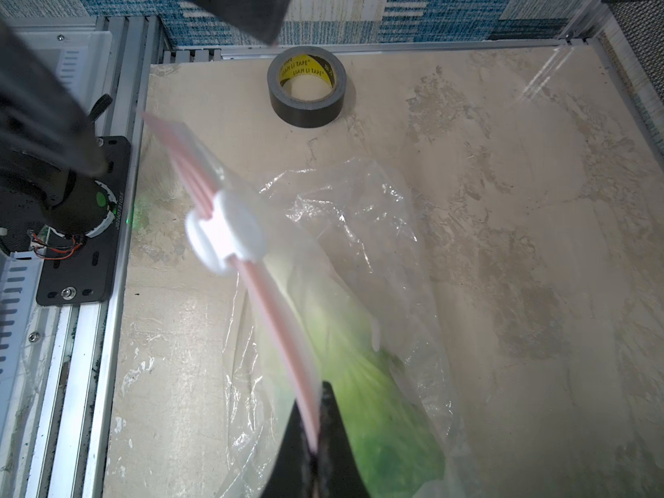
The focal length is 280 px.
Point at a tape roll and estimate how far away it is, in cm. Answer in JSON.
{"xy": [297, 61], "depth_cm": 39.7}
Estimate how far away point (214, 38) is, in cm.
48.0
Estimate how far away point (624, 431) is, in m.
0.29
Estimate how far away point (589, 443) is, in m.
0.28
